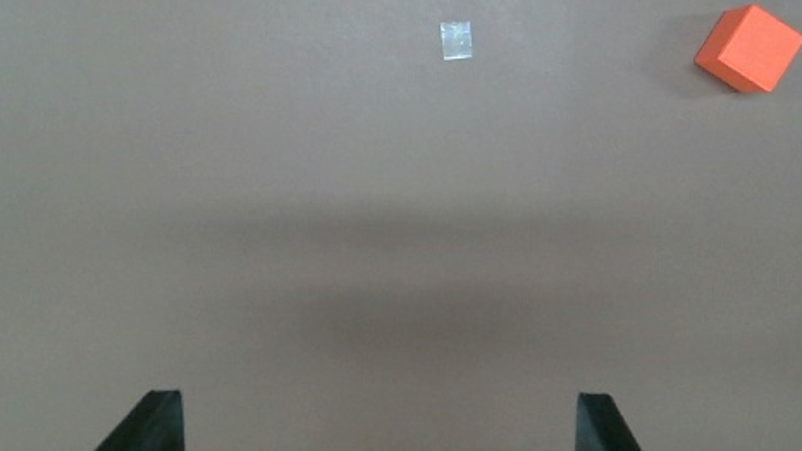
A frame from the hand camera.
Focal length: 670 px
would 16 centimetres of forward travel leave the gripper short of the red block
yes
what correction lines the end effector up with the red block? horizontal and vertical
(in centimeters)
right 25.6 centimetres, then up 11.0 centimetres
